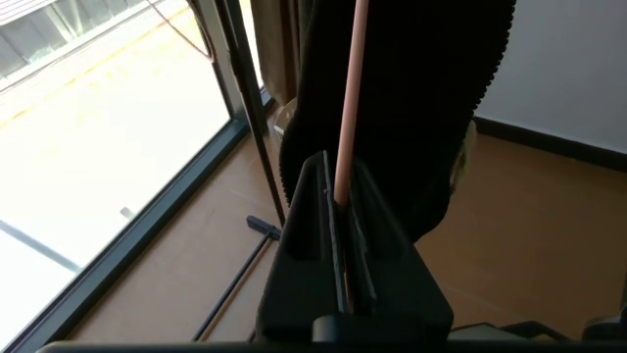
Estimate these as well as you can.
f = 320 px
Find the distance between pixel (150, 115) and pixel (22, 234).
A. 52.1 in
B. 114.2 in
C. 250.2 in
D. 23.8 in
D. 23.8 in
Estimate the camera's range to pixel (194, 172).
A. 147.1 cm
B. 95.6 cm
A. 147.1 cm
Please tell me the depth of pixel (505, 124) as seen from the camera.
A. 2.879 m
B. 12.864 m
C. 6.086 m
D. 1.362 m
D. 1.362 m
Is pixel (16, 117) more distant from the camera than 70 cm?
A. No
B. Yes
B. Yes
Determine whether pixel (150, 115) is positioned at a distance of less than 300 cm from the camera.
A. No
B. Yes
B. Yes
